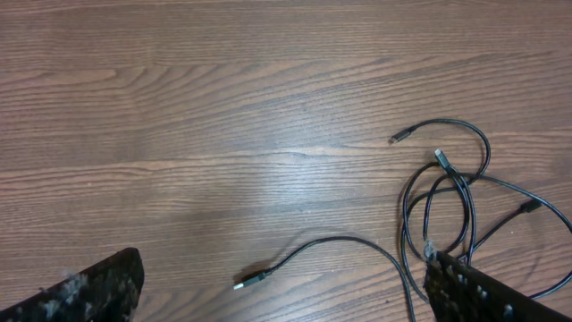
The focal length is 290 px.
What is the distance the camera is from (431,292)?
0.09 metres

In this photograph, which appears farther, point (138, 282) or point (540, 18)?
point (540, 18)

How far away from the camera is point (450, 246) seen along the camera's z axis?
38.9cm

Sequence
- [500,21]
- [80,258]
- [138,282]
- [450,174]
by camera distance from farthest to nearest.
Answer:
[500,21] → [450,174] → [80,258] → [138,282]

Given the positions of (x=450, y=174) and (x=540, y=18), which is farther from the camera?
(x=540, y=18)

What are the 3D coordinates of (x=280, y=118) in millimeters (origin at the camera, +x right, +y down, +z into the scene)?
(-9, -57, 386)

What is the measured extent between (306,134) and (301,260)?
0.533 ft

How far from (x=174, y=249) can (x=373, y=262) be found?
0.823ft

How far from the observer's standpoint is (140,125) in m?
0.37

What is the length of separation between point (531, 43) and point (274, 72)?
400 mm

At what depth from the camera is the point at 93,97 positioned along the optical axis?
364mm

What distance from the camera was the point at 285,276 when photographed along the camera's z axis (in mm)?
362

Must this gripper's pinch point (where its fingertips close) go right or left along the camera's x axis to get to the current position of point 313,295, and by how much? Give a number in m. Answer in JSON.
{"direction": "right", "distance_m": 0.034}

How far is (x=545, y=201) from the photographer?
1.297 ft

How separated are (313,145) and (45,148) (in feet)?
1.09

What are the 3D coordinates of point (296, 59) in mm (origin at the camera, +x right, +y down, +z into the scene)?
(13, -141, 399)

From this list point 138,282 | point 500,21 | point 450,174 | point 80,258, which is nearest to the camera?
point 138,282

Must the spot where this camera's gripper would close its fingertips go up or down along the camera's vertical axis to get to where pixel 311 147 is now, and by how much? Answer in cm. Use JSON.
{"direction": "up", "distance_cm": 5.3}

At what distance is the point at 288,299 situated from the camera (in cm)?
36.0

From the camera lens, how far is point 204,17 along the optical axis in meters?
0.39

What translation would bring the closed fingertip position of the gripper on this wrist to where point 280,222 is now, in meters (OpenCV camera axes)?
(-0.008, 0.043, 0.274)

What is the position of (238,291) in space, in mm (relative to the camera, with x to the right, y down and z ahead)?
(-60, 158, 354)

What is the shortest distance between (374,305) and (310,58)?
337 millimetres

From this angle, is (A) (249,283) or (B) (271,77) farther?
(B) (271,77)

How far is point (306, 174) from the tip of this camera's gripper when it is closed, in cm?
28.7

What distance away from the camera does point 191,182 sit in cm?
36.4

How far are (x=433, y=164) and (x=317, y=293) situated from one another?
0.23 metres
